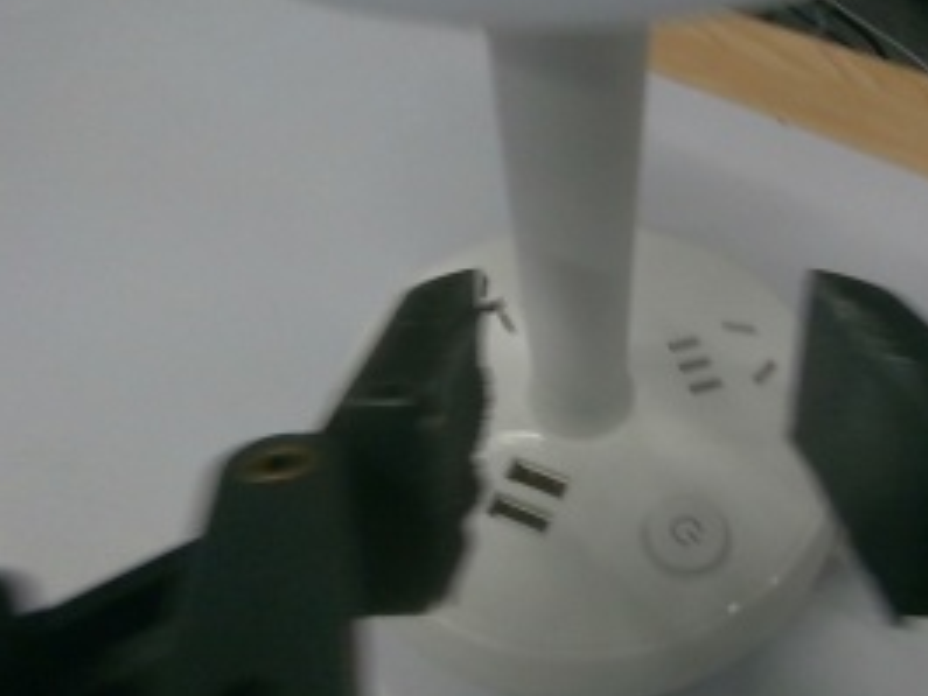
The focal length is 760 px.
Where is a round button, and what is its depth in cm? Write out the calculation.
Location: (688, 536)
Edges: (646, 535), (726, 535)
Size in the image = 726 - 646 = 80 px
Actual size ≈ 1.6 cm
Depth = focal length · actual size / size in the image = 760 · 1.6 / 80 = 15.2 cm
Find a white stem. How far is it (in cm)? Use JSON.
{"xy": [569, 75], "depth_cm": 10.4}
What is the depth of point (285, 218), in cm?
26.0
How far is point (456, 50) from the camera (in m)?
0.332
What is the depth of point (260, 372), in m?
0.217
